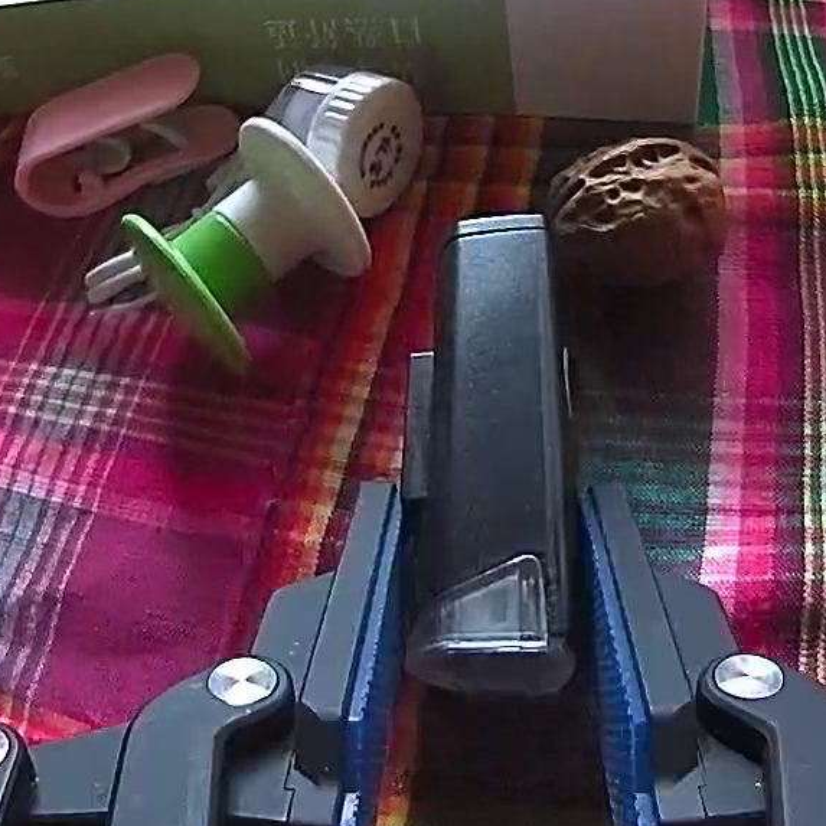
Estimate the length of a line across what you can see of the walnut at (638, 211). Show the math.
True size ≈ 2.5 cm
Edges: (622, 143), (655, 284)
Size in pixels = √((655 − 622)² + (284 − 143)²) = 145 px
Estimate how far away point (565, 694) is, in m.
0.113
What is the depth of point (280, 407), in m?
0.148
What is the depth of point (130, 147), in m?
0.181
